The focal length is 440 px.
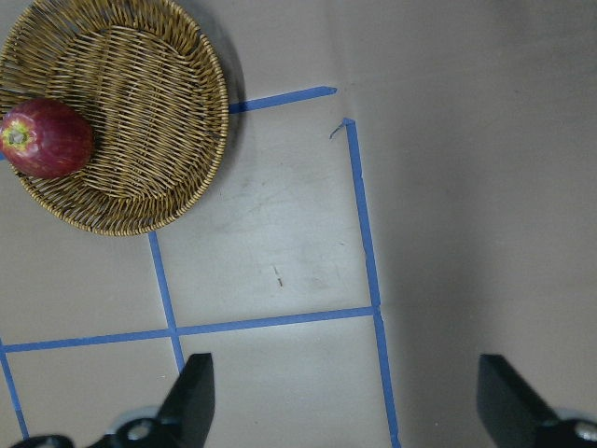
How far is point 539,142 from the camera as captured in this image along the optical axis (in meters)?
0.419

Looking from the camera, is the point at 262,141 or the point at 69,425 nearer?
the point at 262,141

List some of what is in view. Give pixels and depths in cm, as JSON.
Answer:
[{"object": "basket", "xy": [141, 104], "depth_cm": 45.9}]

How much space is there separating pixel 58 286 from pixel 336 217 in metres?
0.345

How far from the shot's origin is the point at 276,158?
0.456 m

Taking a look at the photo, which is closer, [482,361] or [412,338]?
[482,361]

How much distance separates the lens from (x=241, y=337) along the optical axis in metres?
0.502

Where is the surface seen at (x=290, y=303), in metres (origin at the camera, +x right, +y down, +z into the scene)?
(-0.018, 0.089, 0.486)

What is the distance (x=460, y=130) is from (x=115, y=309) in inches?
17.10

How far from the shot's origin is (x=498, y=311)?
0.457 meters

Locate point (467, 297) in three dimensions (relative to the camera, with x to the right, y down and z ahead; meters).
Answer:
(0.169, 0.077, 0.458)

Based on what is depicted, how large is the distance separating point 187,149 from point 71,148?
0.111 m

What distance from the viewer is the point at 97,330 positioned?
52.6 centimetres

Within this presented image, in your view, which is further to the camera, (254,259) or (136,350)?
(136,350)

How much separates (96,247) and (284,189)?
233mm

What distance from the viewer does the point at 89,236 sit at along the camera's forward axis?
0.502 m

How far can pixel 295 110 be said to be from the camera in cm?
44.4

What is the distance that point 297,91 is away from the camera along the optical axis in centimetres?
43.9
